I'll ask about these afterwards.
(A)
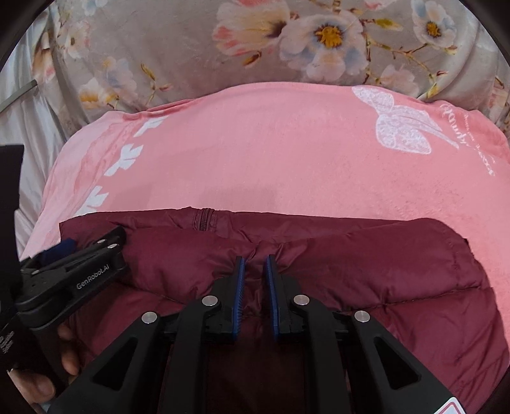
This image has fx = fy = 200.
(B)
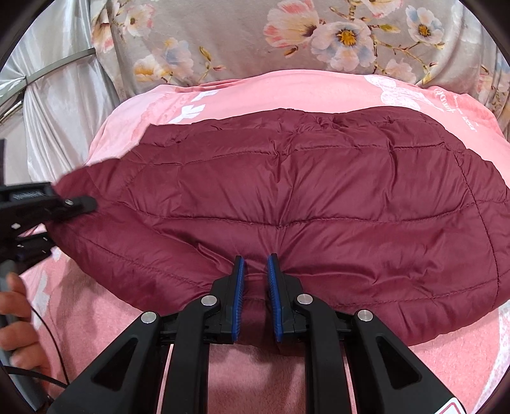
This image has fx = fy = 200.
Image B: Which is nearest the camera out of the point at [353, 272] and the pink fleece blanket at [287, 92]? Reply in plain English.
The point at [353, 272] is closest.
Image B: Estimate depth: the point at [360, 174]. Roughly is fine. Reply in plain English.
Close to 124 millimeters.
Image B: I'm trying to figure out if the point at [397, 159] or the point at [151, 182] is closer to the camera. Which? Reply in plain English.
The point at [397, 159], I think.
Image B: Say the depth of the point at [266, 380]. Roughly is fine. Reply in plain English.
About 86 millimeters.
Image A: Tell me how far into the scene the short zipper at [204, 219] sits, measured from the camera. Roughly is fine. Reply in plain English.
Around 142 millimeters.
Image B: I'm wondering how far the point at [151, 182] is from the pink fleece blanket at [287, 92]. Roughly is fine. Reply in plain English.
approx 409 millimeters
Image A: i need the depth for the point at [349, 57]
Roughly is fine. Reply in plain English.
It's about 320 millimeters away.
